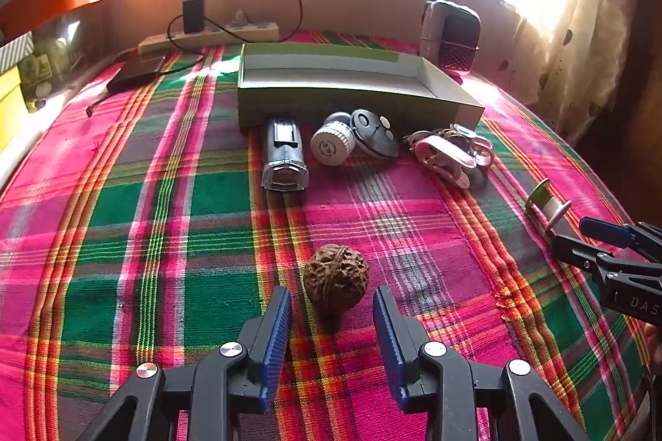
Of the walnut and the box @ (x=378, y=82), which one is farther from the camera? The box
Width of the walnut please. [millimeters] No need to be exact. 29 millimetres
